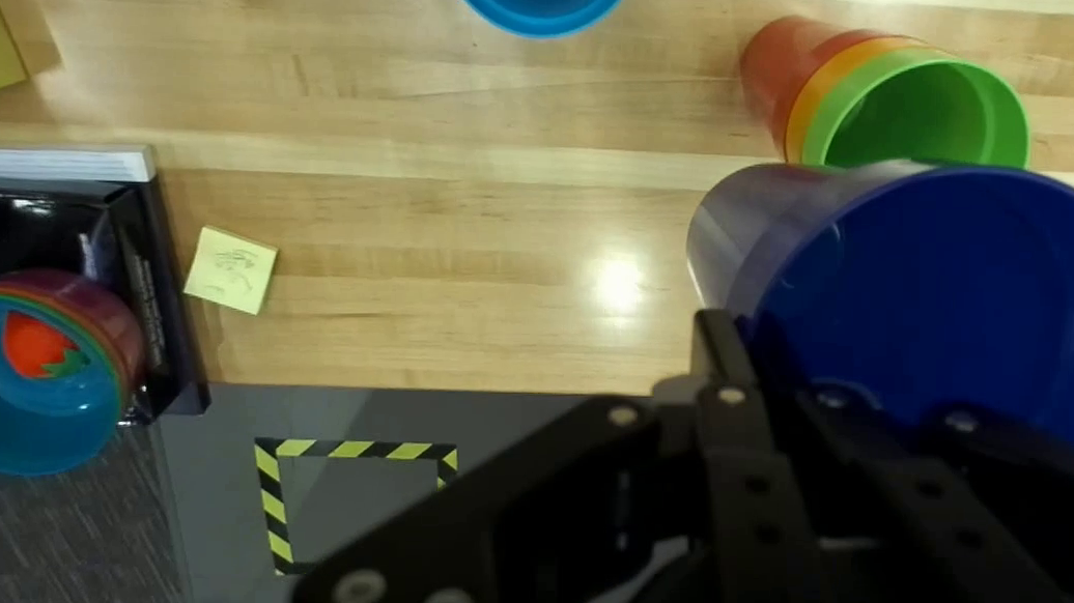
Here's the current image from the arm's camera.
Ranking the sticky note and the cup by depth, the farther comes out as the sticky note.
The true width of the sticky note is 52 millimetres.
